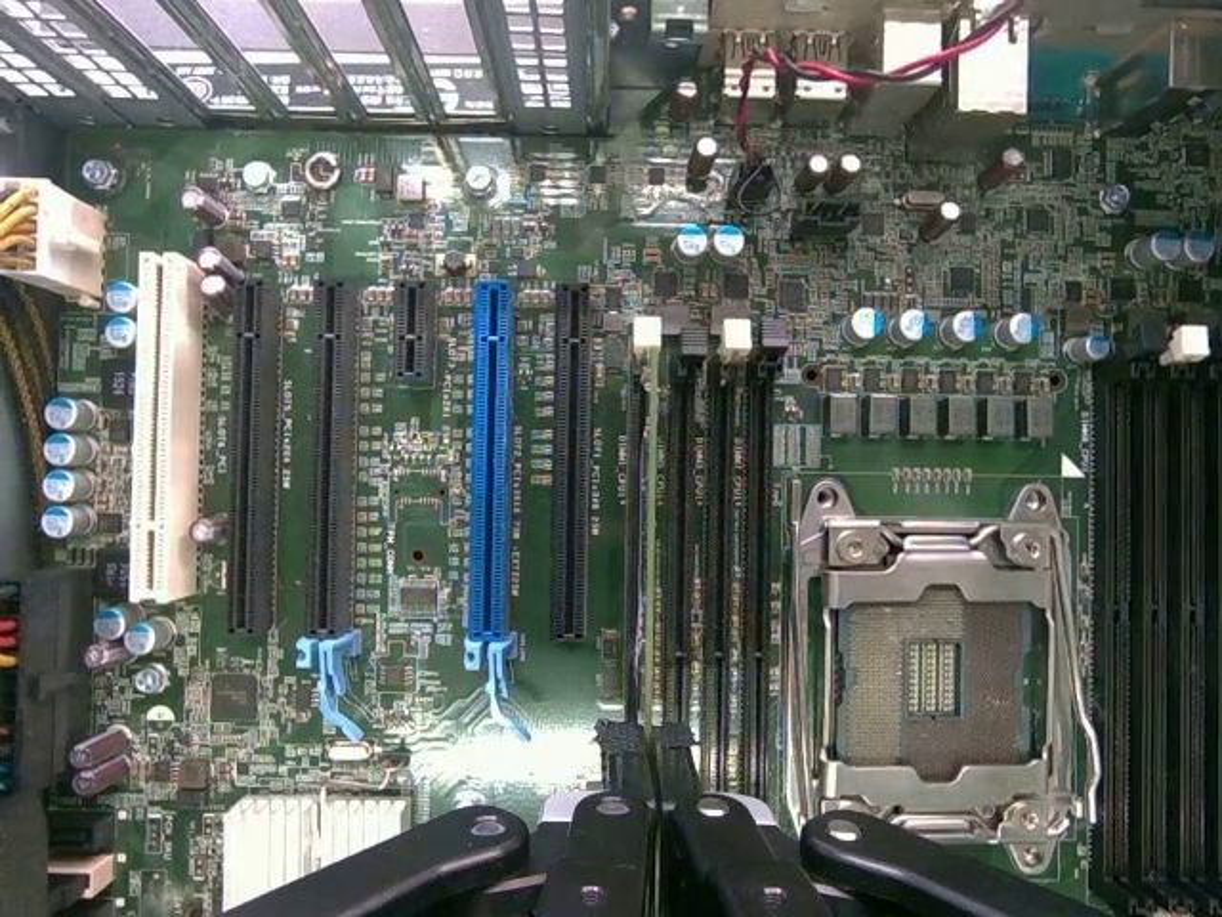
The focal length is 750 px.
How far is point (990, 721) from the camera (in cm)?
19.6
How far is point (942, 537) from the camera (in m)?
0.196
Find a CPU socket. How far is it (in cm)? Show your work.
Position in the image: (936, 669)
Opposite edges: (787, 672), (1083, 680)
Apparent size = √((1083 − 787)² + (680 − 672)²) = 296 px
Real size ≈ 7.7 cm
Distance = focal length × real size / apparent size = 750 × 7.7 / 296 = 19.5 cm
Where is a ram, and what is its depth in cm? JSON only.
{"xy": [638, 554], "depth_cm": 19.7}
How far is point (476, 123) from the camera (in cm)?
19.6
